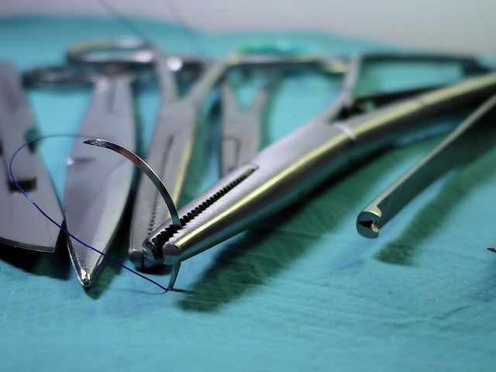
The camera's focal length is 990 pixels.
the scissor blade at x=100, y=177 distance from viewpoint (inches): 6.9
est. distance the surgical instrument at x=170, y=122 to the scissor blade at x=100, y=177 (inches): 1.0
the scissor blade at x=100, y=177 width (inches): 0.4
